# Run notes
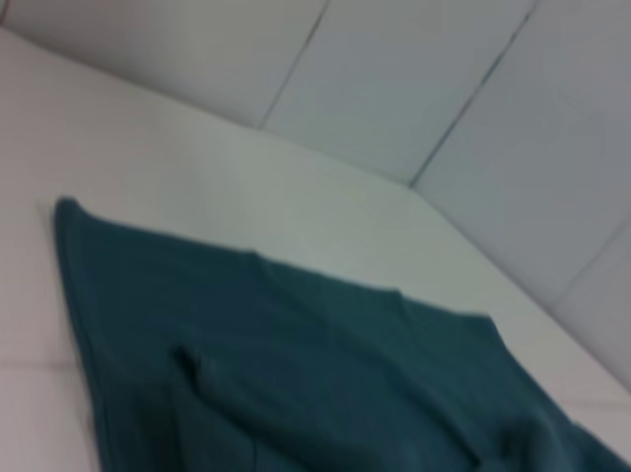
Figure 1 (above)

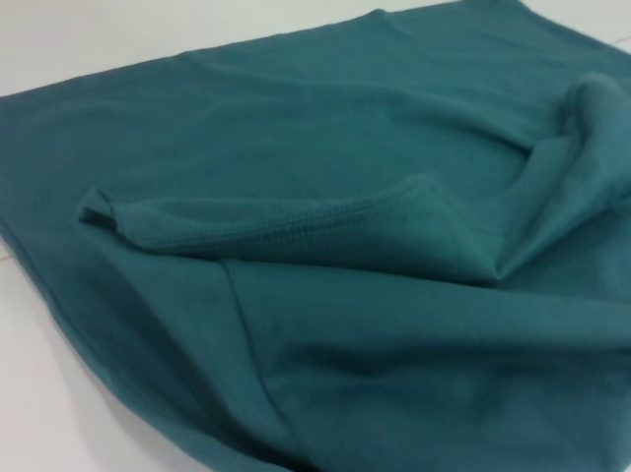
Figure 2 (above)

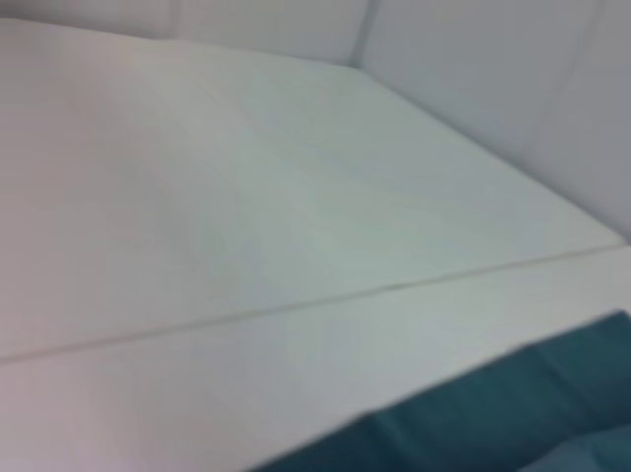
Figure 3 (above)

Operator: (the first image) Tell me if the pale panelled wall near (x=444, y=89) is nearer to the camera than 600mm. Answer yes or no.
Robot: No
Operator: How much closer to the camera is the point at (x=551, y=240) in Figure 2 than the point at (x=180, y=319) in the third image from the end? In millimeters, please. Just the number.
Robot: 86
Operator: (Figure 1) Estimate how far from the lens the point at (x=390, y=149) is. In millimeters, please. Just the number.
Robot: 1109
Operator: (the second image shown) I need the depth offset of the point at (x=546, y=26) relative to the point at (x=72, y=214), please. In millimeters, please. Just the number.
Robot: 256
